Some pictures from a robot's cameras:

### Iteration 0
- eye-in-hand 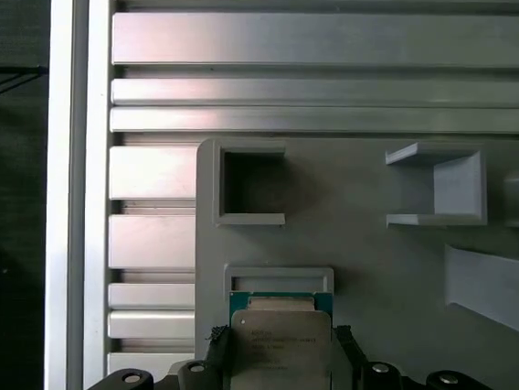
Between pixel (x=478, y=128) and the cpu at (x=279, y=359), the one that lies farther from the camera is pixel (x=478, y=128).
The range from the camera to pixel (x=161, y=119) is 21 centimetres.

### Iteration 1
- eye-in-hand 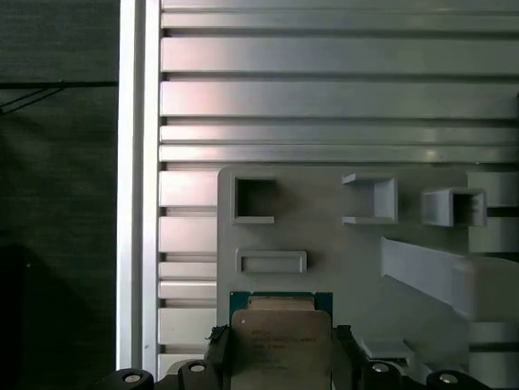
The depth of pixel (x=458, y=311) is 18 centimetres.

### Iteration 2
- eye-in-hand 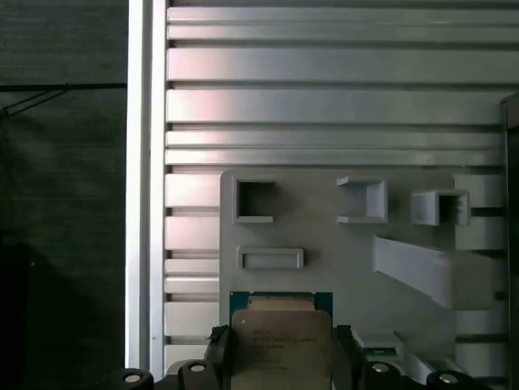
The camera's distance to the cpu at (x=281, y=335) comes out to 15 centimetres.
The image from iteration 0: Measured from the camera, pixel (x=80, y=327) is 21 centimetres away.
